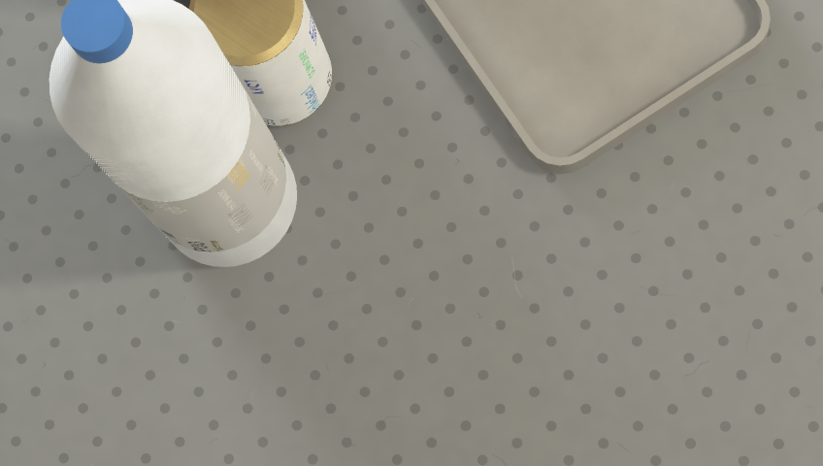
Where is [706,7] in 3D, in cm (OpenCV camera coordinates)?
(18.2, -13.9, 115.5)

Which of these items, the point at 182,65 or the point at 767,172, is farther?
the point at 767,172

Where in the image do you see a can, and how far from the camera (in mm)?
(272,53), 1053 mm

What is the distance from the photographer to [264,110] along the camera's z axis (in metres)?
1.133

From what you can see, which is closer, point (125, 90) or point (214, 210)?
point (125, 90)

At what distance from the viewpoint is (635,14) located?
1.159 metres

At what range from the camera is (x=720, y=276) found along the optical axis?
3.662 feet

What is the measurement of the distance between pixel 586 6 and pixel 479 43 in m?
0.070

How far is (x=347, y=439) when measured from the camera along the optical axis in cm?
111.6

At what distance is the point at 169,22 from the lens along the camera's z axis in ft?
2.991

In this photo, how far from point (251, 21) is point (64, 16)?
0.677 ft

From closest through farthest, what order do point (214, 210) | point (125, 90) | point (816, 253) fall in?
point (125, 90) → point (214, 210) → point (816, 253)

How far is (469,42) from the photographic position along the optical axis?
1166 mm

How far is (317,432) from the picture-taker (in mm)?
1119

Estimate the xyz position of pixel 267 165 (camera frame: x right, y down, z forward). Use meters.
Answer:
(-0.082, -0.038, 1.059)

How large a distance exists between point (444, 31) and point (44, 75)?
258 millimetres

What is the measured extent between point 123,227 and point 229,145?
0.208m

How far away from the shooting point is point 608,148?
113.5 centimetres
